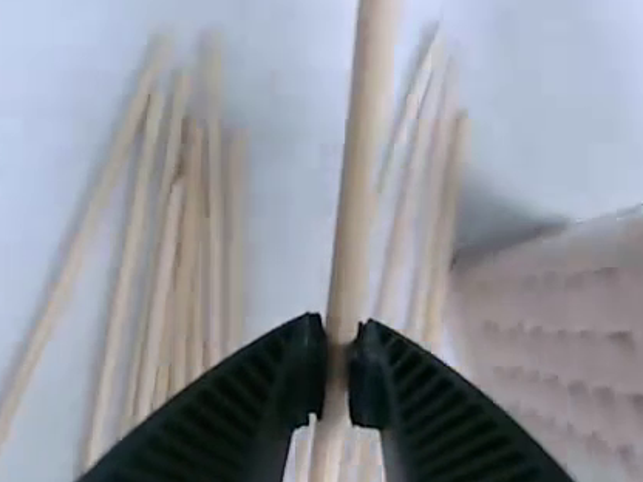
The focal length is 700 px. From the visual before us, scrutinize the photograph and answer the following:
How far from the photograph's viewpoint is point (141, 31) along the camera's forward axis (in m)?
0.28

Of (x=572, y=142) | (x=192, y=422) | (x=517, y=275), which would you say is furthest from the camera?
(x=572, y=142)

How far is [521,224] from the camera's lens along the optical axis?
0.29m

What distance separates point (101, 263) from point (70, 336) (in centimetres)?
2.9

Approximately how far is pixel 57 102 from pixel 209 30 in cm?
6.4

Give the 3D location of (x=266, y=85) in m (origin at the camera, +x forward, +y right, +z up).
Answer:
(0.283, -0.022, 0.062)

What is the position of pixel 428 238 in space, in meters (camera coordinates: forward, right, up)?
(0.284, 0.044, 0.001)

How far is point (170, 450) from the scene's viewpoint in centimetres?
9.8

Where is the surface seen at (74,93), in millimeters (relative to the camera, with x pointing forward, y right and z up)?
(277, -94, 56)

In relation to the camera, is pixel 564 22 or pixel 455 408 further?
pixel 564 22

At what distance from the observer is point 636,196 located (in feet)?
0.97

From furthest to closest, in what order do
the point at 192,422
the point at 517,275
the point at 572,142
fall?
the point at 572,142 → the point at 517,275 → the point at 192,422

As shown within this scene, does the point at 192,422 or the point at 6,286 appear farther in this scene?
the point at 6,286

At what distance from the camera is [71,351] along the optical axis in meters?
0.27

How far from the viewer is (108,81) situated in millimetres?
279

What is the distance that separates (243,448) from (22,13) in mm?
236

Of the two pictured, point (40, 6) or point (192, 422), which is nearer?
point (192, 422)

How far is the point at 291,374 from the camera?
11.9 cm

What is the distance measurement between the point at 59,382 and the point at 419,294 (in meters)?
0.14

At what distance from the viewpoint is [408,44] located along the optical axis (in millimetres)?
290

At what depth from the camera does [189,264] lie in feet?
0.90

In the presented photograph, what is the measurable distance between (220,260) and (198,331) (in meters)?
0.03

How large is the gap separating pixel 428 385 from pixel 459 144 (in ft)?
0.63
